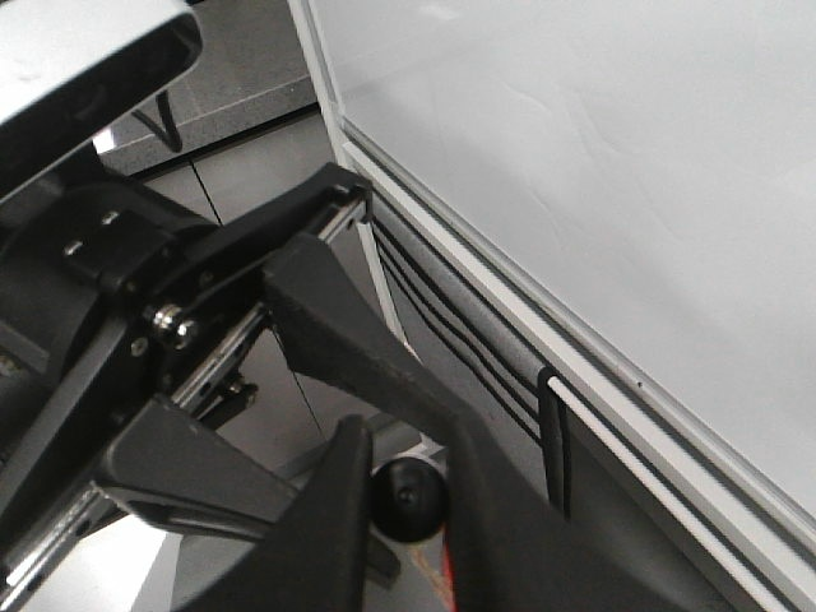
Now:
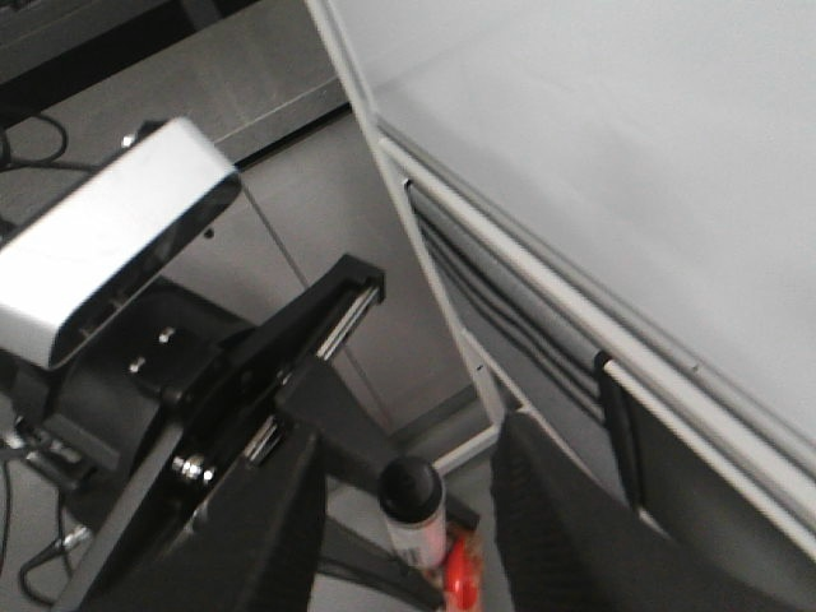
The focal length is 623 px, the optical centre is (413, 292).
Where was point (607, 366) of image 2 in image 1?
[550, 382]
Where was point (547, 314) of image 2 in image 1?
[497, 327]
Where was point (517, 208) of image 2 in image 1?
[479, 219]
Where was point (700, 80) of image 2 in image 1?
[678, 104]
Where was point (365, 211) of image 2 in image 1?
hidden
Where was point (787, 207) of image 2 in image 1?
[746, 230]
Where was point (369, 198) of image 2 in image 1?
hidden
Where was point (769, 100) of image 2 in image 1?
[741, 126]
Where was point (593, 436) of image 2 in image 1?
[527, 452]
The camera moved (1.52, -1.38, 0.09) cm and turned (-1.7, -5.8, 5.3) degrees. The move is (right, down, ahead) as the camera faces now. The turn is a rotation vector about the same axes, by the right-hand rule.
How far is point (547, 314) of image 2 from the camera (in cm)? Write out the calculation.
Same point in image 1: (497, 327)
Lens distortion: small
Without the rotation = (497, 327) rotated by (1.7, 5.8, -5.3) degrees = (564, 298)
Shift in x = 564 - 547 = 17 px
Pixels from centre = 564 - 413 = 151 px
Depth = (focal length * move right - pixels from centre * move ahead) / shift = (623 * 1.52 - 151 * 0.09) / 17 = (946.96 - 13.59) / 17 = 933.37 / 17 = 54.9 cm
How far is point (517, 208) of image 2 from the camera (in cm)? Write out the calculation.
Same point in image 1: (479, 219)
Lens distortion: small
Without the rotation = (479, 219) rotated by (1.7, 5.8, -5.3) degrees = (536, 190)
Shift in x = 536 - 517 = 19 px
Pixels from centre = 536 - 413 = 123 px
Depth = (focal length * move right - pixels from centre * move ahead) / shift = (623 * 1.52 - 123 * 0.09) / 19 = (946.96 - 11.07) / 19 = 935.89 / 19 = 49.3 cm
